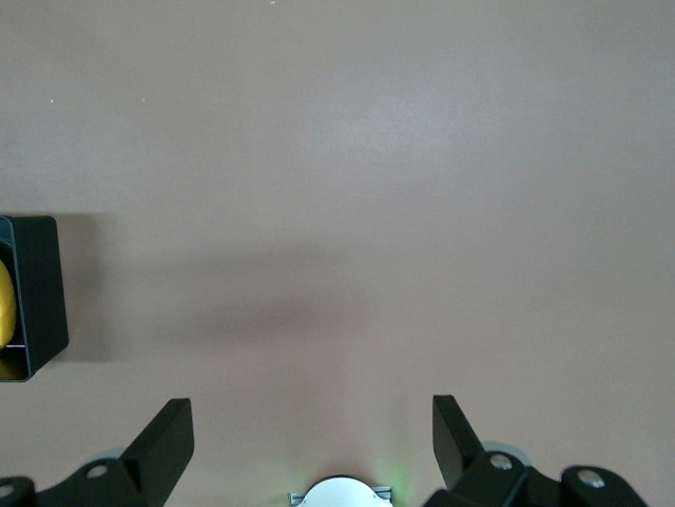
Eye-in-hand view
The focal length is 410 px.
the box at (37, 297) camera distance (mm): 585
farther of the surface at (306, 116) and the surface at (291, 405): surface at (291, 405)
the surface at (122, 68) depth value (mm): 598
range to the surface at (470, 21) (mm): 588
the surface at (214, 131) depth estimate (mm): 616
